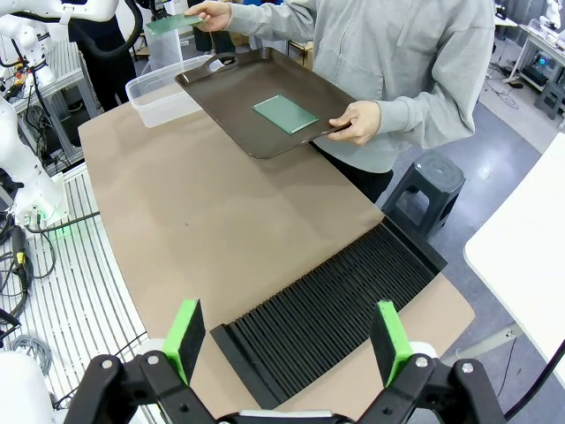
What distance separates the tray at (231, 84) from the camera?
0.711 m
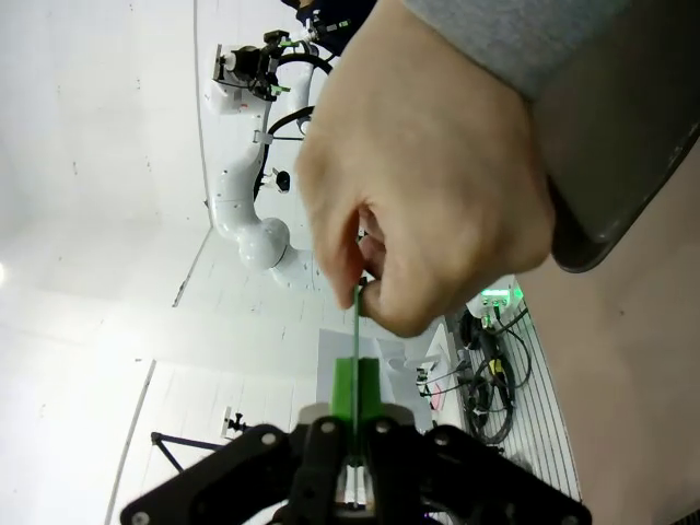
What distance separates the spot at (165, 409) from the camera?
2.445 m
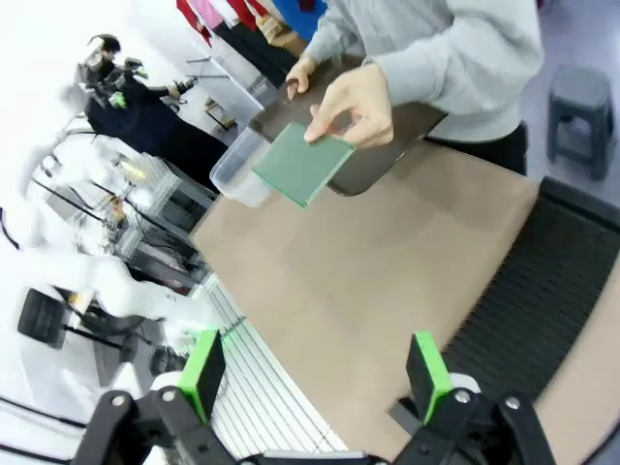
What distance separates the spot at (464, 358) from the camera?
0.484 m
